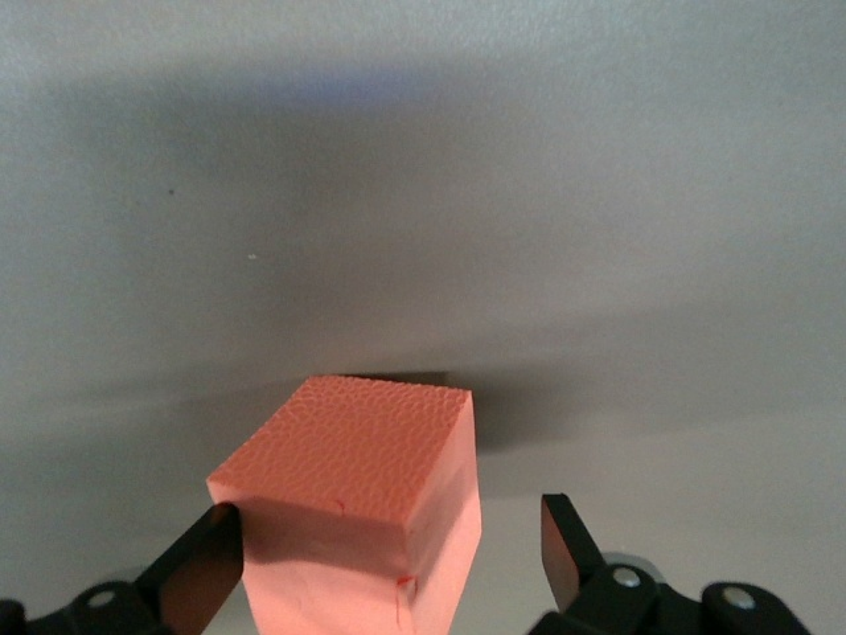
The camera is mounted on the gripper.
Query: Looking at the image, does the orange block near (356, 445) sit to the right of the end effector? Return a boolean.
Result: False
